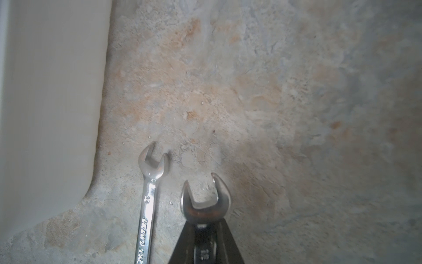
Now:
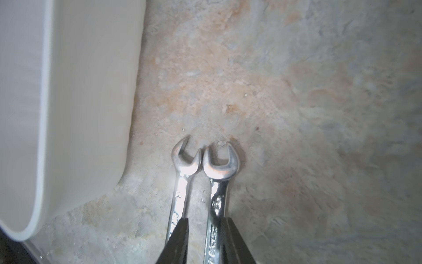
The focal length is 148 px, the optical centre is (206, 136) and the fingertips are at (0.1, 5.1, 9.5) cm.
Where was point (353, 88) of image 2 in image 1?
[282, 94]
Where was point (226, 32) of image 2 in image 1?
[182, 49]
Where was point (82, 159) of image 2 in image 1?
[42, 170]
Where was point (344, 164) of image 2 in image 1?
[282, 156]
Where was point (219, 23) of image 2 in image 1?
[177, 42]
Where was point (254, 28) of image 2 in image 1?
[206, 46]
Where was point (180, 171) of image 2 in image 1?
[148, 177]
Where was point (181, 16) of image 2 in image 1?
[143, 34]
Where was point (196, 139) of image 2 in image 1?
[161, 145]
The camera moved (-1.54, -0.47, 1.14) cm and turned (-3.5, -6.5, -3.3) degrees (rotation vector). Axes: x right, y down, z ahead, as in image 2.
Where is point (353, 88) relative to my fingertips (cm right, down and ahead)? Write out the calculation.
In image 1: (282, 94)
Lens distortion: small
Corrected for the turn = (282, 94) rotated by (3.5, 6.5, 3.3) degrees = (309, 86)
Disparity in x = 309 − 353 = -44 px
Pixels from centre = 309 − 206 = 103 px
Depth = (focal length × move right − pixels from centre × move ahead) / disparity = (148 × (-1.54) − 103 × 1.14) / (-44) = (-227.92 − 117.42) / (-44) = -345.34 / (-44) = 7.8 cm
Right of the camera = (x − centre x) × depth / focal length = (353 − 206) × 7.8 / 148 = 7.7 cm
Down from the camera = (y − centre y) × depth / focal length = (88 − 136) × 7.8 / 148 = -2.5 cm
Offset = (right, down, depth) − fingertips = (7.7, -2.5, 7.8) − (0.1, 5.1, 9.5) = (7.6, -7.6, -1.7) cm
If I closed now, would that point be between the fingertips? no
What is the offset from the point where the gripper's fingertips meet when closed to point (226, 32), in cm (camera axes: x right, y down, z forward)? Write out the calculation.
In image 1: (182, 49)
Lens distortion: small
Corrected for the turn = (182, 49) rotated by (3.5, 6.5, 3.3) degrees = (204, 37)
Disparity in x = 204 − 226 = -22 px
Pixels from centre = 204 − 206 = -2 px
Depth = (focal length × move right − pixels from centre × move ahead) / disparity = (148 × (-1.54) − (-2) × 1.14) / (-22) = (-227.92 − (-2.28)) / (-22) = -225.64 / (-22) = 10.3 cm
Right of the camera ≈ 1.4 cm
Down from the camera ≈ -6.8 cm
Offset = (right, down, depth) − fingertips = (1.4, -6.8, 10.3) − (0.1, 5.1, 9.5) = (1.3, -11.9, 0.8) cm
If I closed now, would that point be between the fingertips? no
